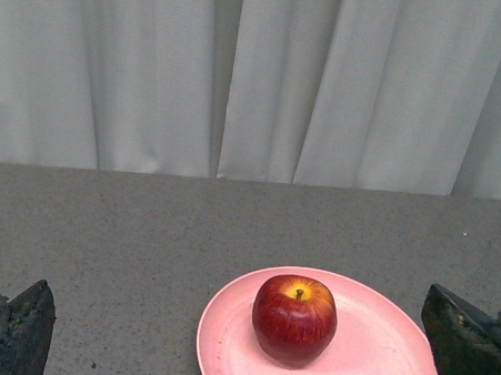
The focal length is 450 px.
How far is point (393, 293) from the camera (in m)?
0.53
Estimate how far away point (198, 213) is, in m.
0.66
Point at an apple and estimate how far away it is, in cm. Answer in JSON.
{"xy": [294, 314], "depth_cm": 39.1}
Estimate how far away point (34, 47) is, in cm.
64.8
